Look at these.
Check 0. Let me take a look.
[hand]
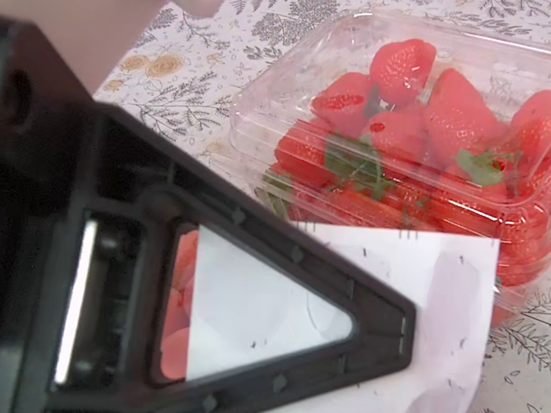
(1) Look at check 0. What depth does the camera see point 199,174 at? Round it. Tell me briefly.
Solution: 10 cm from the camera.
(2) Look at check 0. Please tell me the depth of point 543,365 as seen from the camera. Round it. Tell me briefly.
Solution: About 23 cm.
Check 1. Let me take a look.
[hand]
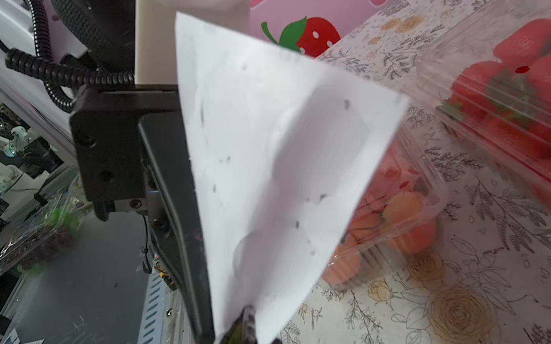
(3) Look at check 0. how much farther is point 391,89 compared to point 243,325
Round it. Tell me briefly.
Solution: I'd say 20 cm.
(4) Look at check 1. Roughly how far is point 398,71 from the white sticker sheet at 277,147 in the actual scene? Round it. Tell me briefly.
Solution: They're about 46 cm apart.
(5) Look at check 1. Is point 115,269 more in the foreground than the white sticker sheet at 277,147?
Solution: no
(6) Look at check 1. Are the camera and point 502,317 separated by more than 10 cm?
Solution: yes
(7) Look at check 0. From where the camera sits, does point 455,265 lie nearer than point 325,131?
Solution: yes
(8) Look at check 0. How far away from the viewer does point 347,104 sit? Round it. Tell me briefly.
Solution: Approximately 31 cm.
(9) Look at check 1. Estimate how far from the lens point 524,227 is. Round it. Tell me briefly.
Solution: Approximately 25 cm.
